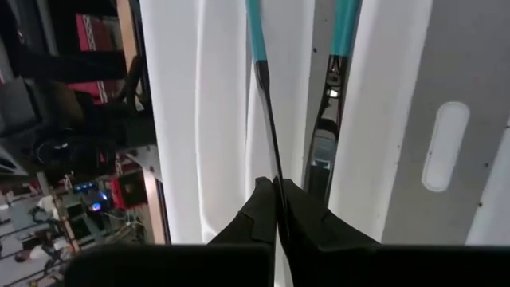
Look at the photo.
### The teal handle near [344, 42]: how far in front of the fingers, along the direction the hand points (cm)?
4.1

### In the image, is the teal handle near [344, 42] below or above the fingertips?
above

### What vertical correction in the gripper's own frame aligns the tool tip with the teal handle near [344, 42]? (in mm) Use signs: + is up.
60

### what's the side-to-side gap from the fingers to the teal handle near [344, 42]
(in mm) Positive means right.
33

